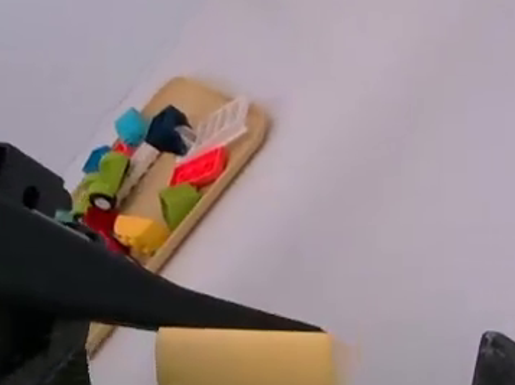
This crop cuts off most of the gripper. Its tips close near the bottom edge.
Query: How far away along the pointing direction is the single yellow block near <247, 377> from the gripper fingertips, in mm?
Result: 5
